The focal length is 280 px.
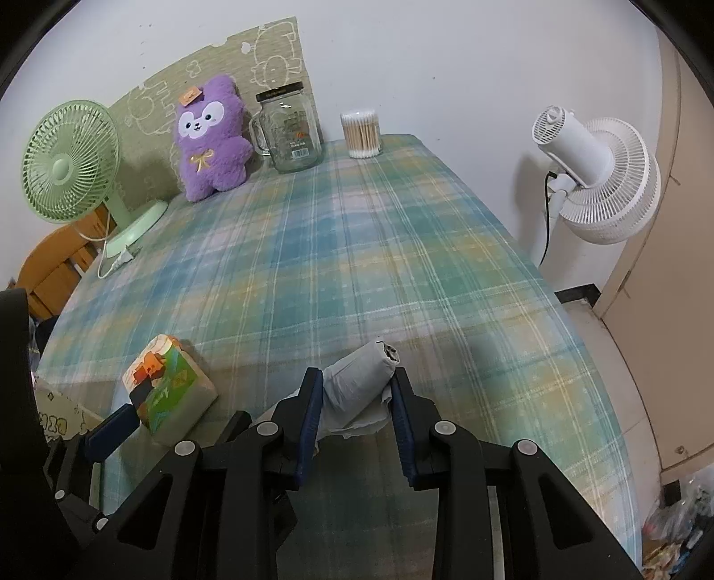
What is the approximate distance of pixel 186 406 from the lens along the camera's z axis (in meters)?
0.136

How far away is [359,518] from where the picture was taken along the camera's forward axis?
0.335 ft

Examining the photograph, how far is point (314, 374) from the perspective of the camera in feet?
0.369

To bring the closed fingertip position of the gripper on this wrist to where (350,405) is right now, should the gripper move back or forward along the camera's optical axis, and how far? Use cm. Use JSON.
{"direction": "back", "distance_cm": 1.8}

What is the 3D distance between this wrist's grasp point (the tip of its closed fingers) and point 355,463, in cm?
4.2

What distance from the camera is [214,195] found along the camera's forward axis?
0.399 meters

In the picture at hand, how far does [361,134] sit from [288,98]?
0.122m

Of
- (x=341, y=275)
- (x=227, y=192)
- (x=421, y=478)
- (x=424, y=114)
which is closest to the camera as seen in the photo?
(x=421, y=478)

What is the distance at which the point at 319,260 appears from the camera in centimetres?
22.5

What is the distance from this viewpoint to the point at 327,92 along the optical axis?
38.0cm

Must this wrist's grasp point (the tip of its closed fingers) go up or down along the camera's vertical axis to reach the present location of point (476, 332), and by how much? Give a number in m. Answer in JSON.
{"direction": "up", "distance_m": 0.021}

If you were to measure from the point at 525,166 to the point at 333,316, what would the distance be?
63.0cm

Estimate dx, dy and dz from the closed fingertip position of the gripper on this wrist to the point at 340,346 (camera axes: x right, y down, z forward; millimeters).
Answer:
(-10, -12, 38)

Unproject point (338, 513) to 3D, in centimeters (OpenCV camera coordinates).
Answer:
(-0.8, 9.9, 10.5)

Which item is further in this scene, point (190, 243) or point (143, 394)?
point (190, 243)

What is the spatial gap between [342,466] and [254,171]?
47.9cm

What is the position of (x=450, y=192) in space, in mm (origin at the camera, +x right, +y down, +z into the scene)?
(104, -126, 270)

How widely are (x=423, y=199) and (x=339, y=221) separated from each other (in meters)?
0.091

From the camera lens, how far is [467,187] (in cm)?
27.5

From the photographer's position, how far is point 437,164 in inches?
12.79

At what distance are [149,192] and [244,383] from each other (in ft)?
1.906

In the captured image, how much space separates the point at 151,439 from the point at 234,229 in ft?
0.797

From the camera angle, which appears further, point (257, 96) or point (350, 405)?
point (257, 96)

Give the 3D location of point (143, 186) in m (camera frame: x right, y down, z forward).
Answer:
(-0.477, -0.272, 0.439)

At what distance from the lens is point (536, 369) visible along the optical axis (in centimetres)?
13.3

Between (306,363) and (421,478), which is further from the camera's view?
(306,363)

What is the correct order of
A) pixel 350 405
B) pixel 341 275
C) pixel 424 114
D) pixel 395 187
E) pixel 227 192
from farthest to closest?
pixel 424 114 → pixel 227 192 → pixel 395 187 → pixel 341 275 → pixel 350 405
